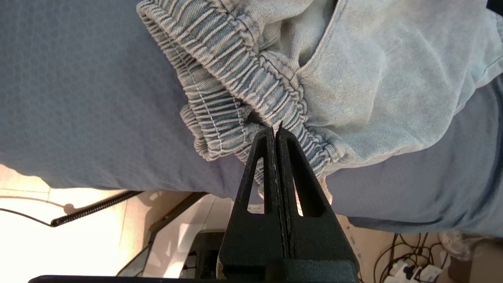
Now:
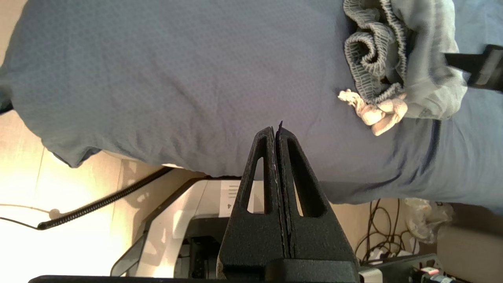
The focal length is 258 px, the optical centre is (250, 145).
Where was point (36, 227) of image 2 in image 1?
[49, 223]
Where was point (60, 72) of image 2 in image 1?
[12, 117]
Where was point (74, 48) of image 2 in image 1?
[26, 88]
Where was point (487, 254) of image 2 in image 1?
out of view
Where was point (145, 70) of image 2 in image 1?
[118, 113]
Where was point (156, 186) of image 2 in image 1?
hidden
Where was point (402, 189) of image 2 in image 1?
[441, 229]
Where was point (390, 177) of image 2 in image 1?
[428, 220]
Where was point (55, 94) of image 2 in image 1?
[11, 141]
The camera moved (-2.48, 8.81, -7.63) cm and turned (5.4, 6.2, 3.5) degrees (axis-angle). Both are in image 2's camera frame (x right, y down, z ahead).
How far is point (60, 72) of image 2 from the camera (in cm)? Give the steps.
Match in image 1: (12, 117)
Lens distortion: small
Without the rotation = (12, 117) rotated by (-5.4, -6.2, -3.5) degrees = (-45, 157)
Parallax in x = -45 − 60 = -105 px
Pixels from centre = -45 − 250 = -295 px
Depth = (focal length × move right − pixels from centre × move ahead) / parallax = (258 × (-2.48) − (-295) × (-7.63)) / (-105) = (-639.84 − 2250.85) / (-105) = -2890.69 / (-105) = 27.5 cm
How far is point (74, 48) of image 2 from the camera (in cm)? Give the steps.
Match in image 1: (26, 88)
Lens distortion: small
Without the rotation = (26, 88) rotated by (-5.4, -6.2, -3.5) degrees = (-27, 124)
Parallax in x = -27 − 74 = -101 px
Pixels from centre = -27 − 250 = -277 px
Depth = (focal length × move right − pixels from centre × move ahead) / parallax = (258 × (-2.48) − (-277) × (-7.63)) / (-101) = (-639.84 − 2113.51) / (-101) = -2753.35 / (-101) = 27.3 cm
